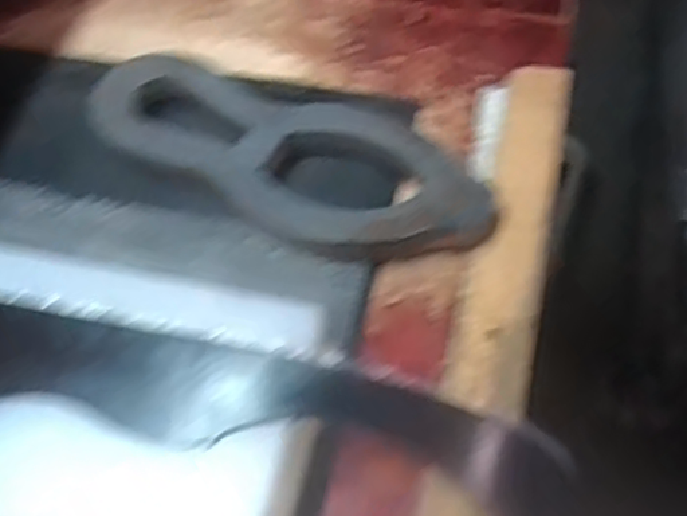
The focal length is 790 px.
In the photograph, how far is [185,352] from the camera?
365 mm

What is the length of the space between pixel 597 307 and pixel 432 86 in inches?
32.15

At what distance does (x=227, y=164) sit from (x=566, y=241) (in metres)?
0.96

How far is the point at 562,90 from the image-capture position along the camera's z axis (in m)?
0.48

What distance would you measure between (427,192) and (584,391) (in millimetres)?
905

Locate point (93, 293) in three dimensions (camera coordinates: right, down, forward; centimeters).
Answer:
(-12.3, 1.8, 38.6)

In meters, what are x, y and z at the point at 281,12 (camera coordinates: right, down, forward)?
(-0.044, -0.171, 0.548)

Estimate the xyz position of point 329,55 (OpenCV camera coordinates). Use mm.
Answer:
(-9, -136, 528)

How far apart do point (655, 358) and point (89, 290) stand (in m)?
1.02

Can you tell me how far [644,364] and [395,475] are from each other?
925 millimetres

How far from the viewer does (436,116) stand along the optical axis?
1.622 ft

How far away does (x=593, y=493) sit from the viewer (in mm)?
1249

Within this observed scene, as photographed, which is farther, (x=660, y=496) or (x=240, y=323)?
(x=660, y=496)

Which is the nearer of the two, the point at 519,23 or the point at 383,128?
the point at 383,128

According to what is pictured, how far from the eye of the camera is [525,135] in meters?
0.47

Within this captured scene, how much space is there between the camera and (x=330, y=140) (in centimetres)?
44.9

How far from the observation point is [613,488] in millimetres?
1242

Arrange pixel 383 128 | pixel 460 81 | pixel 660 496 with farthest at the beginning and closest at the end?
pixel 660 496
pixel 460 81
pixel 383 128

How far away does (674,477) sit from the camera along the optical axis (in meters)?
1.22

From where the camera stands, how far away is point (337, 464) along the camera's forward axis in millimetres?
379

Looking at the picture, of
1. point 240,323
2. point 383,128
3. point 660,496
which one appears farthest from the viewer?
point 660,496

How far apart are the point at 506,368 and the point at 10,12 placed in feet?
1.41

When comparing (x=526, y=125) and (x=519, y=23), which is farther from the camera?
(x=519, y=23)
